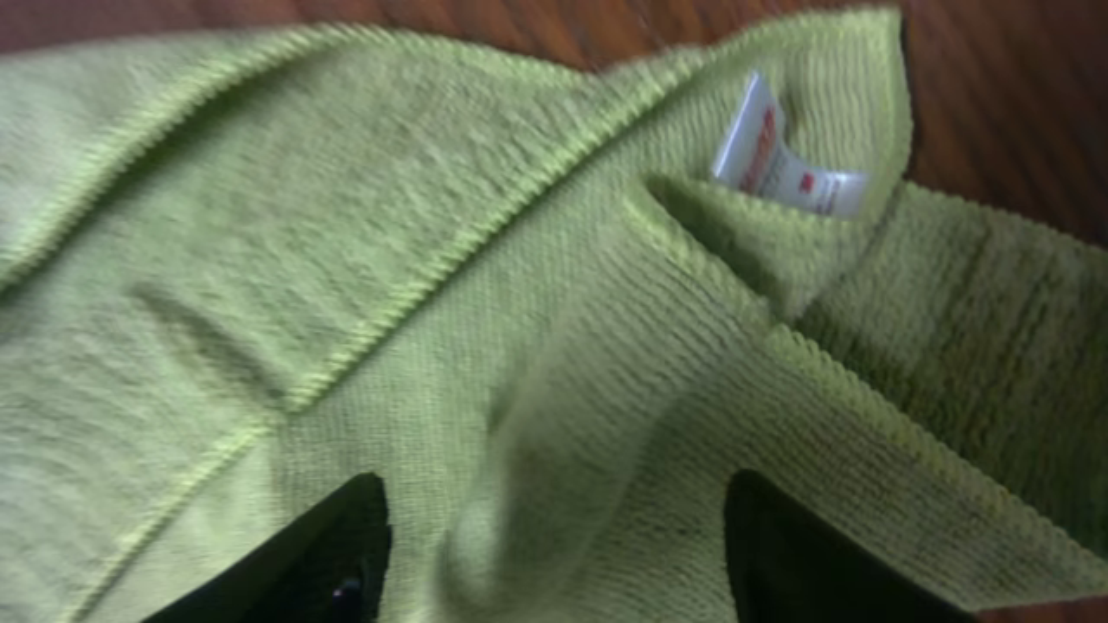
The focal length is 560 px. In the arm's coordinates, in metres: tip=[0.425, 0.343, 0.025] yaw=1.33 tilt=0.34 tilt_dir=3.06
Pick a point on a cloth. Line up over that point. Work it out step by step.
Cloth: pixel (435, 295)
Where the gripper would land: (550, 499)
Gap right in the image ≈ -0.027 m
Gap up in the image ≈ 0.035 m
Image right, in the arm's axes = (cos(yaw), sin(yaw)) = (cos(1.33), sin(1.33)) = (0.238, 0.971)
Image up, in the arm's axes = (-sin(yaw), cos(yaw)) = (-0.971, 0.238)
Move = gap right · image right + gap up · image up = -0.027 · (0.238, 0.971) + 0.035 · (-0.971, 0.238) = (-0.040, -0.018) m
Target = tip + move = (0.425, 0.343) + (-0.040, -0.018) = (0.385, 0.325) m
Length of the move = √((-0.040)² + (-0.018)²) = 0.044 m
Lined up to begin with (within 0.02 m)? 0.044 ≥ 0.02, so no
